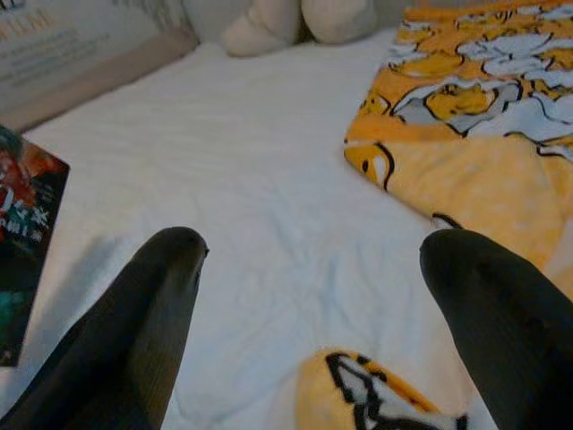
So how far is pixel (438, 293) from pixel (418, 412) in centimeters? A rough figure will do.
~13 centimetres.
So how far away from us is pixel (418, 412) in this picture in centimeters? A rough figure will do.
~19 centimetres.
Is pixel (81, 222) at a shallower depth than pixel (70, 53)? Return a boolean.
True
What is the distance between pixel (377, 310) and pixel (522, 211), measured point to point in centimeters? A rough figure will do.
~15 centimetres.
